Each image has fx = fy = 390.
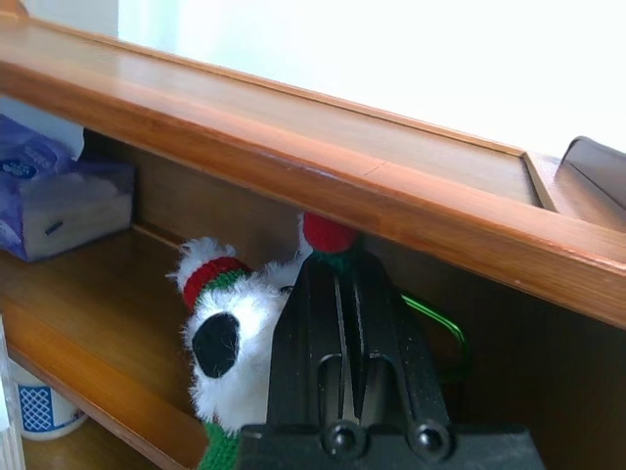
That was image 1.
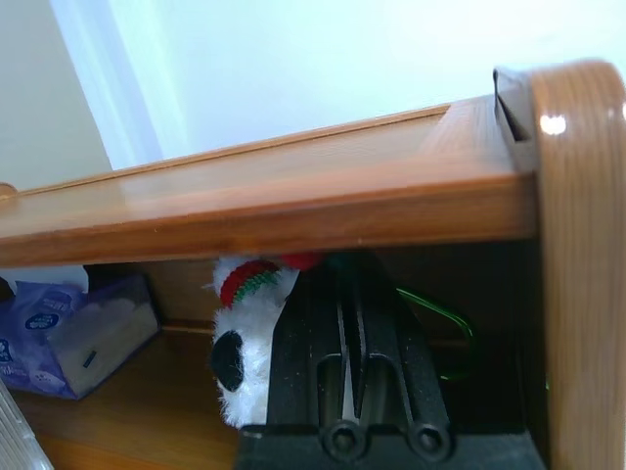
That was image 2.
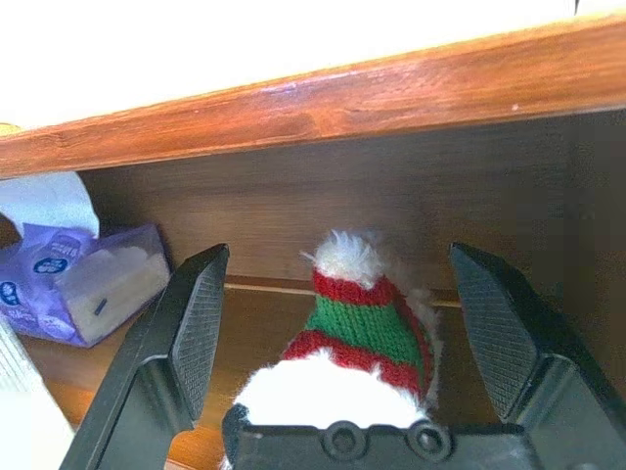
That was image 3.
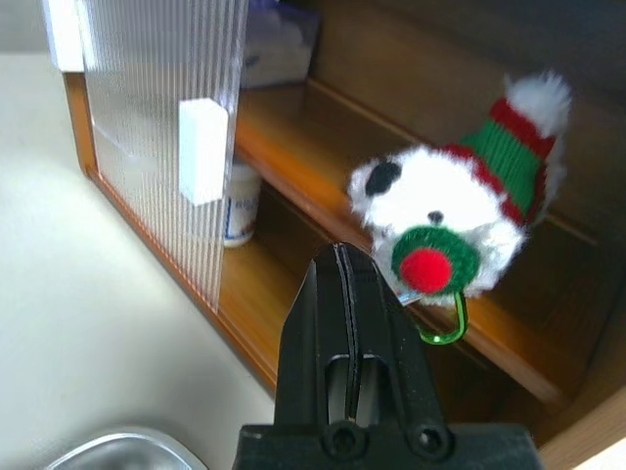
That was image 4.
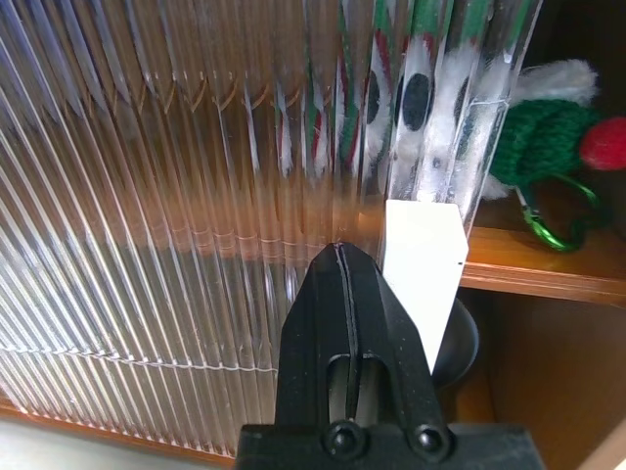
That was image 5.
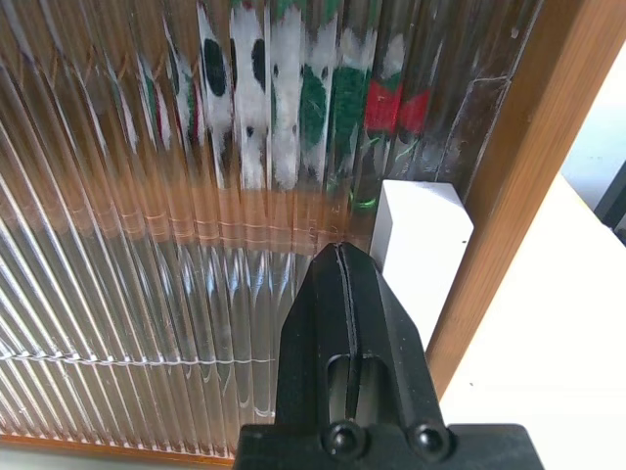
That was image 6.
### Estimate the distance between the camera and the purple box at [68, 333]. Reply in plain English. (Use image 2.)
The depth is 31.8 cm.

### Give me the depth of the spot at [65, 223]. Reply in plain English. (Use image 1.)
Estimated at 32.2 cm.

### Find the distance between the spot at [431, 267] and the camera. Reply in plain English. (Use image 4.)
The spot at [431, 267] sits about 14.5 cm away.

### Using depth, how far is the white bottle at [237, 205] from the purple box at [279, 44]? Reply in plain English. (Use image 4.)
It's about 15.7 cm.

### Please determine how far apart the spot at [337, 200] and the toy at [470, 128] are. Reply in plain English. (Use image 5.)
Approximately 4.1 cm.

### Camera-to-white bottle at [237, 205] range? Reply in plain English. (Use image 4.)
37.4 cm, roughly.

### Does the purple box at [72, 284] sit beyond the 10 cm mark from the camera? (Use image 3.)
Yes.

